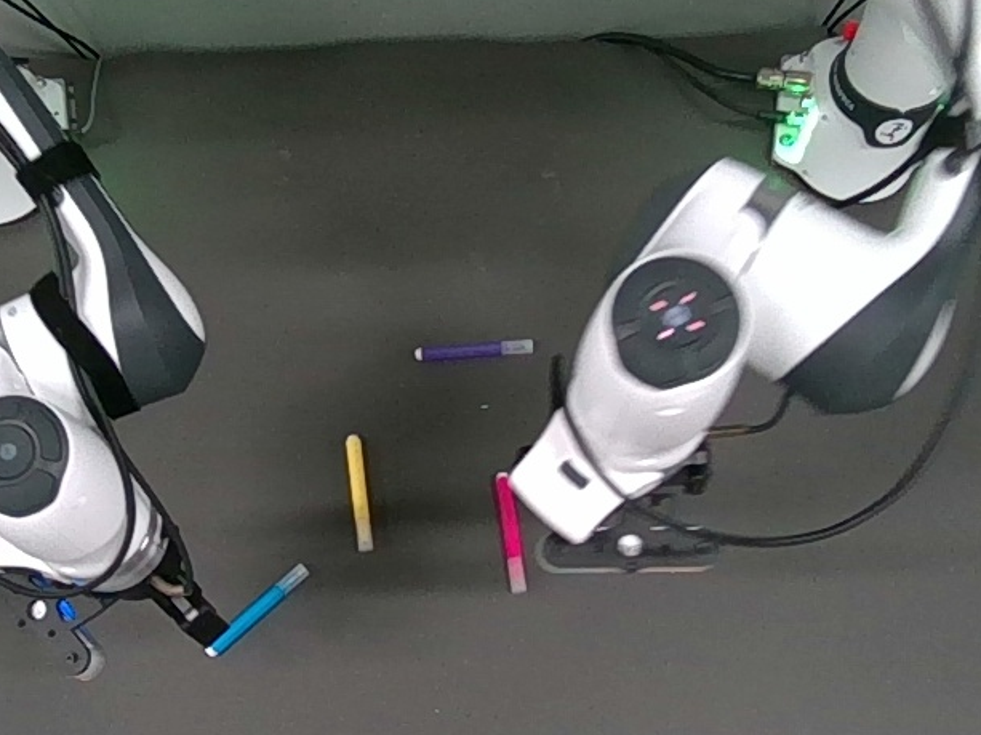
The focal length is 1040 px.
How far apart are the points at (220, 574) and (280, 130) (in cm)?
56.8
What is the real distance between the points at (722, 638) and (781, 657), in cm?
6.0
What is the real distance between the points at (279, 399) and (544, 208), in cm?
39.3
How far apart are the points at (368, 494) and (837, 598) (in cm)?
49.4
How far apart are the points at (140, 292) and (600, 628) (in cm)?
62.0
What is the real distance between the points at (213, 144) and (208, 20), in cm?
16.7
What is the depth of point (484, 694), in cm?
104.7
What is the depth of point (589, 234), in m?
1.23
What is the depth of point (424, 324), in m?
1.20
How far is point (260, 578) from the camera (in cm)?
109.9
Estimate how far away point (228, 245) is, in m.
1.24
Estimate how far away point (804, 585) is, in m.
1.07
